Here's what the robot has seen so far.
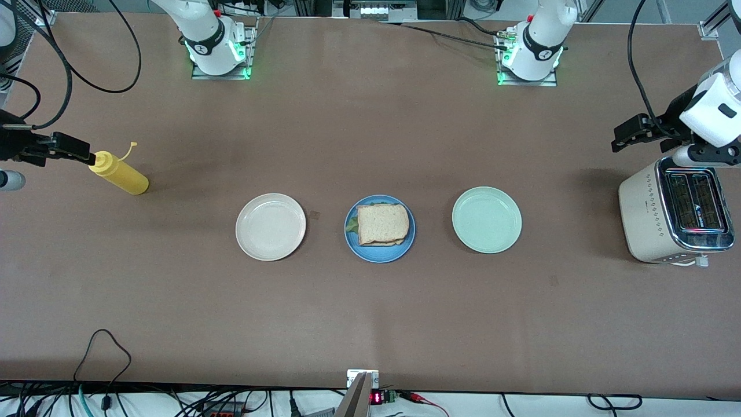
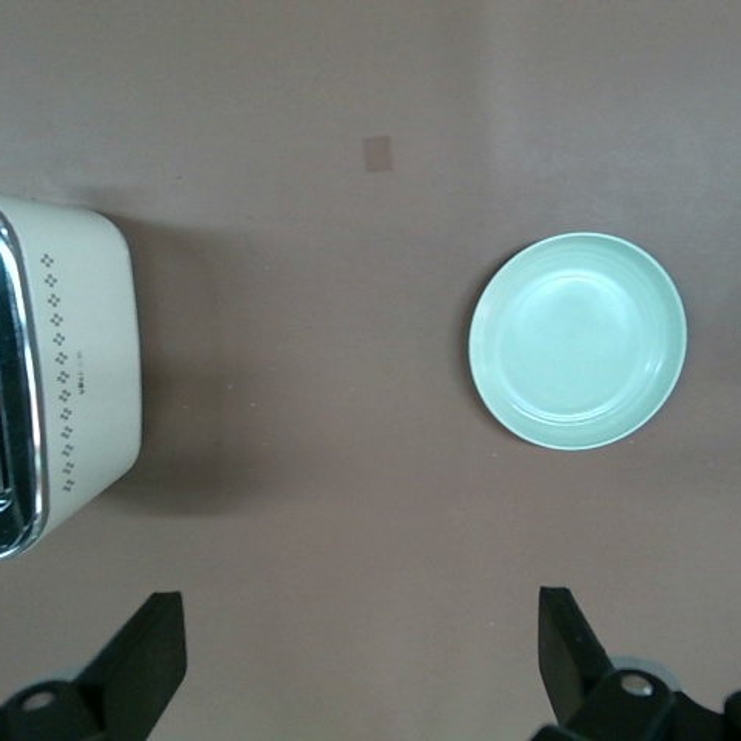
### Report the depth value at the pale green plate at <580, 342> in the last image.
Approximately 0.556m

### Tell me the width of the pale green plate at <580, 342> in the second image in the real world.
Approximately 0.201m

